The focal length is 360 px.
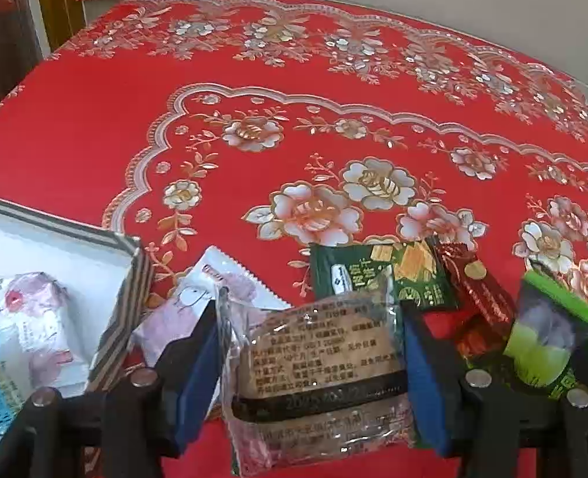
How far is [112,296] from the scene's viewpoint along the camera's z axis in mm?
189

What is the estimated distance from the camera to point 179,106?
0.293 m

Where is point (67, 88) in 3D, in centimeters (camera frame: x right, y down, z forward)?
(-24.3, -15.4, 30.0)

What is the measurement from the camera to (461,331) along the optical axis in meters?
0.184

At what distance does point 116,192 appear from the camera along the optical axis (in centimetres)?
23.4

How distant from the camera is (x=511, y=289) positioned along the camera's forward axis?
223 millimetres

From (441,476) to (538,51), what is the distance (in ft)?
2.296

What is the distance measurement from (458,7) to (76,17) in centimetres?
73.2

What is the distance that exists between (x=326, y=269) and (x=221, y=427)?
0.107m

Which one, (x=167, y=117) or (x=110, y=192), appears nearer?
(x=110, y=192)

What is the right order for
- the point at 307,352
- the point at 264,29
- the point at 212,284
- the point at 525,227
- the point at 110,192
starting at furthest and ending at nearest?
1. the point at 264,29
2. the point at 525,227
3. the point at 110,192
4. the point at 212,284
5. the point at 307,352

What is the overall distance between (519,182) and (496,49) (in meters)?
0.358

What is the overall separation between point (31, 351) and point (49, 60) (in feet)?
1.238

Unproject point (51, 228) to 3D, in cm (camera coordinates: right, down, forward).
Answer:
(-14.8, -0.4, 18.2)

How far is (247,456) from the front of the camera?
91mm

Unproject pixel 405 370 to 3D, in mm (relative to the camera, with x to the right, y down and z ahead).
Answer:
(34, 41, 101)

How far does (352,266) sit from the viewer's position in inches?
8.30

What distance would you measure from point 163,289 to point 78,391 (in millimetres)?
80

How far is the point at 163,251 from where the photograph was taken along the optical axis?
213 millimetres

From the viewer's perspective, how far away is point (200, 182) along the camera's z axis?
0.810 ft

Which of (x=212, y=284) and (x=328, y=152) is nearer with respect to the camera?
(x=212, y=284)

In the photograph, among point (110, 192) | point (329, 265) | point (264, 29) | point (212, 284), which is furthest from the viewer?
point (264, 29)
